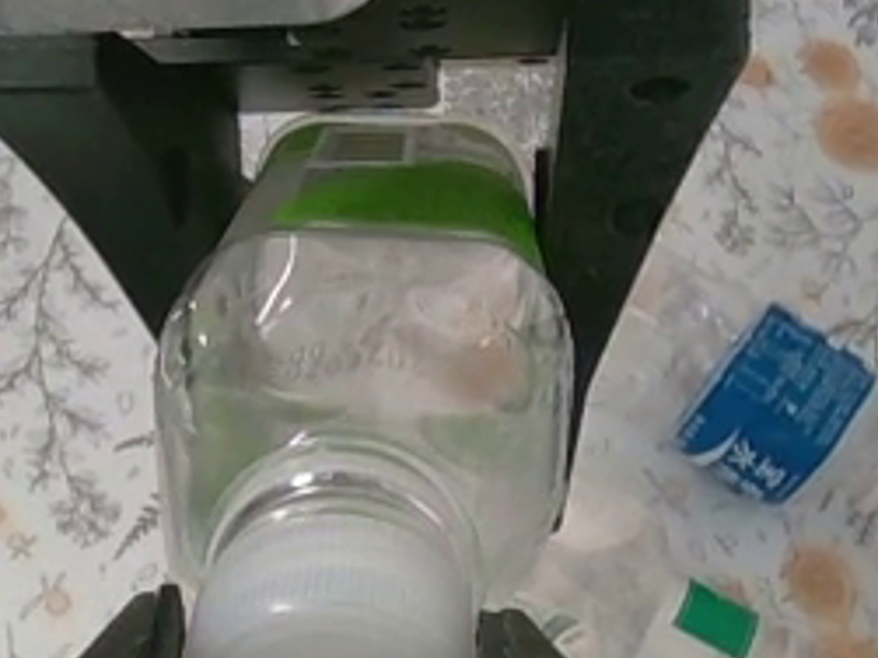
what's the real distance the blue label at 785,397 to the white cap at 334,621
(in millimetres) 387 mm
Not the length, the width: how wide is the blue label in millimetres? 49 mm
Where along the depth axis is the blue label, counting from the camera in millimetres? 486 mm
